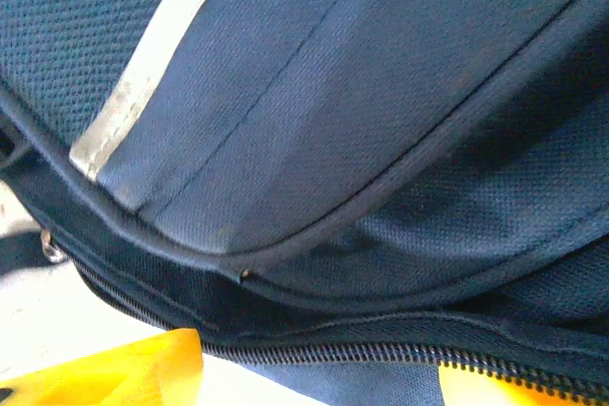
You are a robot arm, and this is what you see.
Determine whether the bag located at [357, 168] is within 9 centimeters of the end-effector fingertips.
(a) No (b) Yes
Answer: b
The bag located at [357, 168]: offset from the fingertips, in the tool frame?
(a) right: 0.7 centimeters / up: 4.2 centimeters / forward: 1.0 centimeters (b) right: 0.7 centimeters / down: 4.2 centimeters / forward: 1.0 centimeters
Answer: a
